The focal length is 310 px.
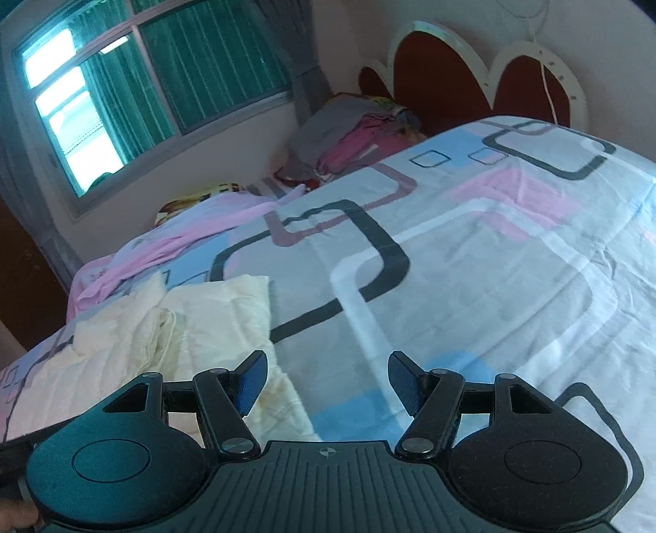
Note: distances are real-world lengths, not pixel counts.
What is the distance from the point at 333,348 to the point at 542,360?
187 millimetres

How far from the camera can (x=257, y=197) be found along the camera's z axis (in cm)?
86.0

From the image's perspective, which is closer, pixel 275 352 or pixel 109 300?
pixel 275 352

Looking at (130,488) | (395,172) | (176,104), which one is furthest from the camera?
(176,104)

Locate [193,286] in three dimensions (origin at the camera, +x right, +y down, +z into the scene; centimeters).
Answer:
(-19.0, 0.7, 39.0)

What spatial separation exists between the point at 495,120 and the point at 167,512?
2.847ft

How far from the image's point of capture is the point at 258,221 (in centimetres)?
55.8

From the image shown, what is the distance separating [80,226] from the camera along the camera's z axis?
137.1cm

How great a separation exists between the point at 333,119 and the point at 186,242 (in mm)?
1045

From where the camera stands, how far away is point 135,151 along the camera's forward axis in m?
1.452

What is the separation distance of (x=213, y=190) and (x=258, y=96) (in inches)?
26.46

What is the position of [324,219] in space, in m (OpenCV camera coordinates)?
(-0.011, -0.098, 0.481)

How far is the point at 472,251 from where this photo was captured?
12.26 inches

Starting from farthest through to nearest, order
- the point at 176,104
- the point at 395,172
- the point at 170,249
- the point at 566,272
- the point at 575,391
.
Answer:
the point at 176,104, the point at 170,249, the point at 395,172, the point at 566,272, the point at 575,391

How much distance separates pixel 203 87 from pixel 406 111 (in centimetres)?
115.0

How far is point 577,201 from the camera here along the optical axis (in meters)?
0.314

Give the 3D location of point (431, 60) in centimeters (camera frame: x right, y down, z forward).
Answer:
(43.0, -94.3, 99.8)

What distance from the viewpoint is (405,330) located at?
0.271 metres

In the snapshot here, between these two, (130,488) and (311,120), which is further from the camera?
(311,120)

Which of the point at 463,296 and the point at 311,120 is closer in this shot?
the point at 463,296

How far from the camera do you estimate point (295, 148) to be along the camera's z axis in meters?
1.487

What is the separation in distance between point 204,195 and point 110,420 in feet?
5.012

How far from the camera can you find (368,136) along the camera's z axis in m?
1.212
